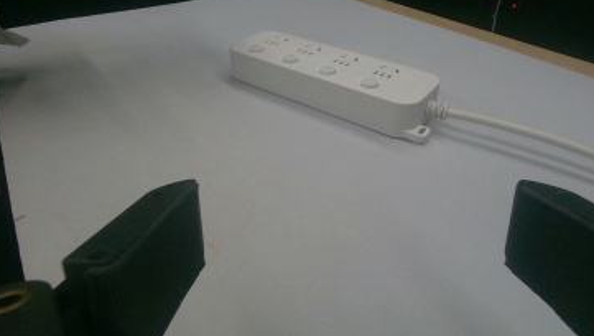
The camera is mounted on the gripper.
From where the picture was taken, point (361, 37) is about 463 mm away.
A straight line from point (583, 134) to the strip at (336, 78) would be 213 mm long.
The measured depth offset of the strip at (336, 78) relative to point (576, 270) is 226 mm.
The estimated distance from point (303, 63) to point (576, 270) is 283 mm.
